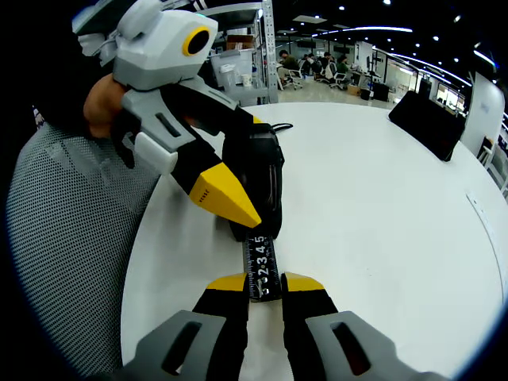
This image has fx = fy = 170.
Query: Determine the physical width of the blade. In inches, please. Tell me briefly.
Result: Probably around 0.9 inches.
